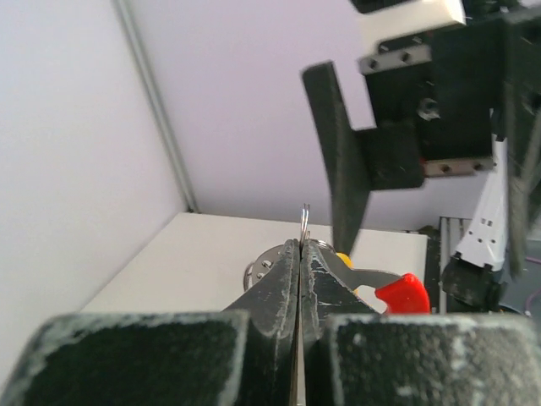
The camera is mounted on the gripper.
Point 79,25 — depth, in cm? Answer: 78.7
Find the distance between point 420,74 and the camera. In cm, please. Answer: 21.2
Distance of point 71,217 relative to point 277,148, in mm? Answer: 486
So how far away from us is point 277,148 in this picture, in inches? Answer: 36.7
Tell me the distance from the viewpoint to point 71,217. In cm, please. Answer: 80.1
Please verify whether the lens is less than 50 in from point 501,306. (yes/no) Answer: yes
